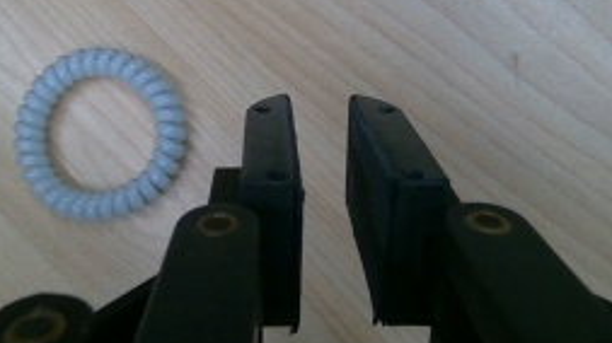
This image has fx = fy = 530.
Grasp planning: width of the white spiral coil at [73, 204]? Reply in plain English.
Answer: The true width of the white spiral coil at [73, 204] is 5.2cm.
